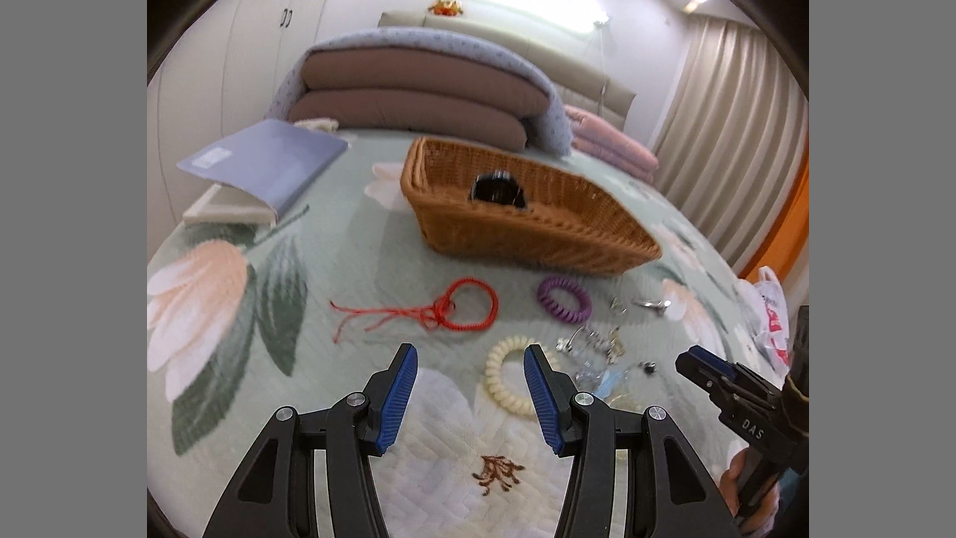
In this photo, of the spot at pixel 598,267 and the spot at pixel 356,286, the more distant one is the spot at pixel 598,267.
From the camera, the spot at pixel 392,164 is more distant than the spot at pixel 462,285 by 148 mm.
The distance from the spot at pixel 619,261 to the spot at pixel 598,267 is 24 mm.
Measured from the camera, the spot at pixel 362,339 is 150 mm away.
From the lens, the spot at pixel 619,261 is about 240 mm away.
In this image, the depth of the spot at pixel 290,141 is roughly 268 mm.
